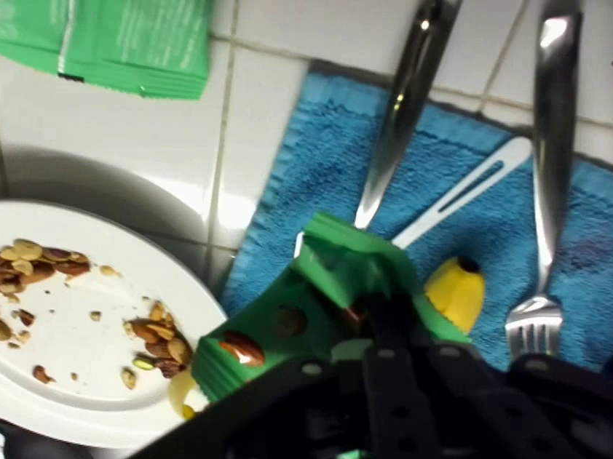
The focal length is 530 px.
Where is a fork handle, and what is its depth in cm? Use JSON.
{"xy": [559, 31], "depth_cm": 20.6}
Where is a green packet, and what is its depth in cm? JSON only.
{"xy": [349, 266], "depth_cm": 16.8}
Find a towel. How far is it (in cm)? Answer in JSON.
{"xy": [600, 282], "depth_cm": 27.5}
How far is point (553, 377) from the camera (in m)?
0.115
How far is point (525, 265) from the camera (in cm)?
27.6
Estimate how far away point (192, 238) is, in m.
0.292
